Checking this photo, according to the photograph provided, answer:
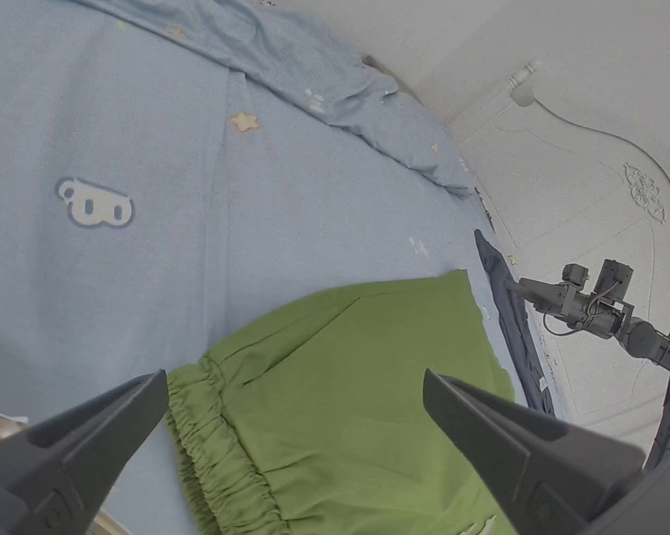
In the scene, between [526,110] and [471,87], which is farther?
[471,87]

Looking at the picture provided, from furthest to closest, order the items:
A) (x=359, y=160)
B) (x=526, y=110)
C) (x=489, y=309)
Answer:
(x=526, y=110), (x=489, y=309), (x=359, y=160)

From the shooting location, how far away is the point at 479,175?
1.10m

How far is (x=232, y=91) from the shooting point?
11.08 inches

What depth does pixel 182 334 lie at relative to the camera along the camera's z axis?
14.5cm

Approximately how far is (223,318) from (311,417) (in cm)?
8.3

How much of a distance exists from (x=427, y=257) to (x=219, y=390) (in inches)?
14.66

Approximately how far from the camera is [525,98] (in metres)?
0.94

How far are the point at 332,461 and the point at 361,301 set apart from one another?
0.13 m

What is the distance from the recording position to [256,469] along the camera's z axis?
123 millimetres

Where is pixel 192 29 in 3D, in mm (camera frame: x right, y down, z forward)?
(-182, -318, 260)

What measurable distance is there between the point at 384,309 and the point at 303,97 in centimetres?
33.1

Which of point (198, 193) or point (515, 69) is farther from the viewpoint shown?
point (515, 69)

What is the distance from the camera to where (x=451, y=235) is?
57.7 cm

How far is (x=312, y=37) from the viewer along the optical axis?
444mm

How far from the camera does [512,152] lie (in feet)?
3.26

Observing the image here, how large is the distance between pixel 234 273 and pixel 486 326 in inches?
19.20

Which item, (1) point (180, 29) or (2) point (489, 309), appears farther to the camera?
(2) point (489, 309)

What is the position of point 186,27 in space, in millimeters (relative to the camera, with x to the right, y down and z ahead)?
(-189, -319, 255)

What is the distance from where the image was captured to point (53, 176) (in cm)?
11.5

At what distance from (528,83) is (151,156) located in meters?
1.42

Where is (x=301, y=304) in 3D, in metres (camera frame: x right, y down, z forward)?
(-0.024, 0.027, 0.202)

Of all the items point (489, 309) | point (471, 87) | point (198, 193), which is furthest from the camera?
point (471, 87)
